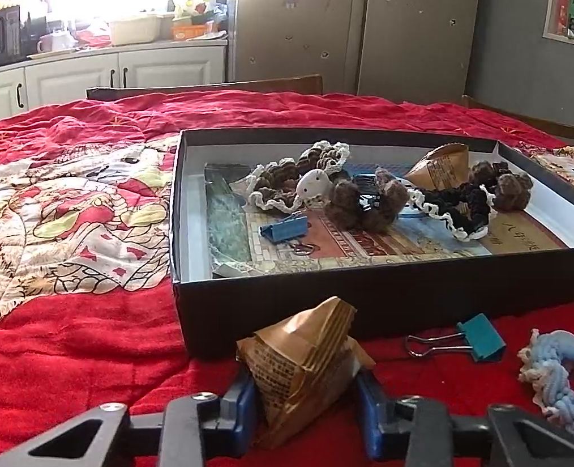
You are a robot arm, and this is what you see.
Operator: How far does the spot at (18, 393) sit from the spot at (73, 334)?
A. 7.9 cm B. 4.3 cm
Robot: B
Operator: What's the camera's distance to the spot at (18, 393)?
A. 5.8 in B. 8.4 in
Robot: A
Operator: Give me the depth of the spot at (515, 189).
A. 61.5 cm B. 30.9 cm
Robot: B
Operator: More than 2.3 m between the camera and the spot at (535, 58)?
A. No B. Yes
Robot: A
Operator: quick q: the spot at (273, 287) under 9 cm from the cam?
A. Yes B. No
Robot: B
